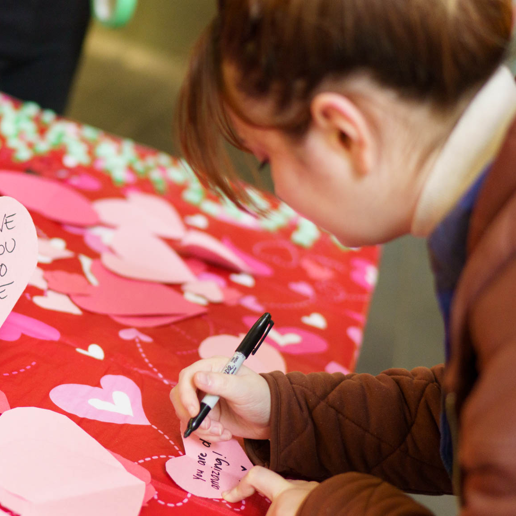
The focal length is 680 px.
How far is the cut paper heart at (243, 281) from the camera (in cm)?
123.2
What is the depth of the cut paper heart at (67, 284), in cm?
99.3
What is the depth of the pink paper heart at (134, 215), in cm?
131.5
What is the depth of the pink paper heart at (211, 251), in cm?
124.5
